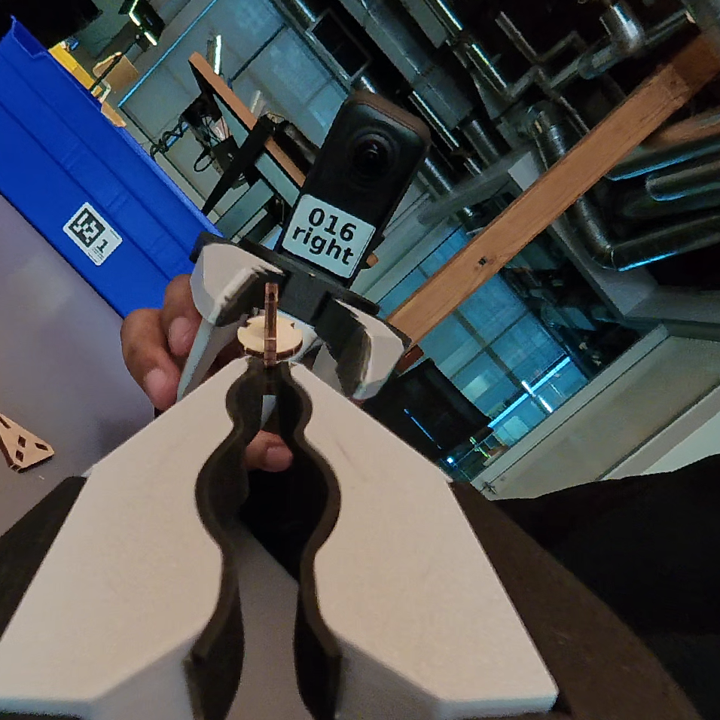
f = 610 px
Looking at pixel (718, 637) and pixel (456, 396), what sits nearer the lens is pixel (718, 637).
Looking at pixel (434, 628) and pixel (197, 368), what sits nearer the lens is pixel (434, 628).
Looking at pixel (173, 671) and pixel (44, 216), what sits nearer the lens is pixel (173, 671).
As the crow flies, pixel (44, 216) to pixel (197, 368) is 34 centimetres.
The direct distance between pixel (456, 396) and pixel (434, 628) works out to 289 centimetres.
